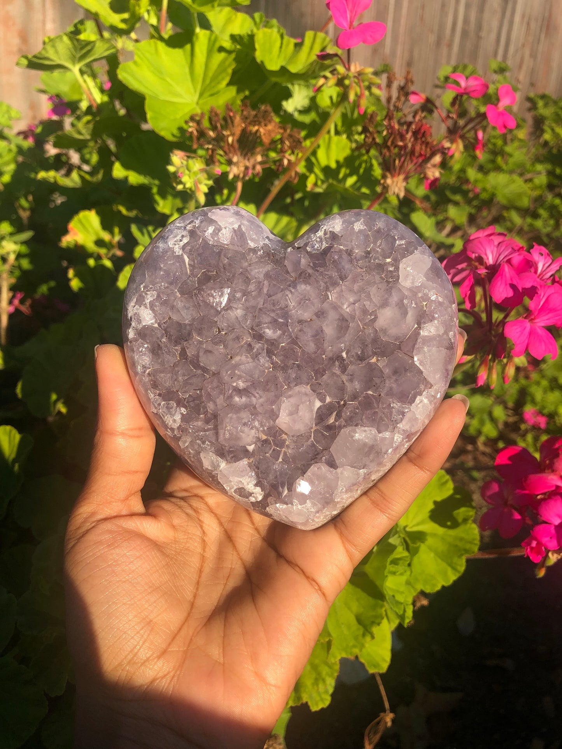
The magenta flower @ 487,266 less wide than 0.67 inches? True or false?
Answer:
false
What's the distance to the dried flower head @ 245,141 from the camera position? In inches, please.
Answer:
roughly 14.4 inches
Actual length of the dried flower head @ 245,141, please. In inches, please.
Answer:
roughly 2.4 inches
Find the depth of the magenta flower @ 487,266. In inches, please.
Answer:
roughly 12.9 inches
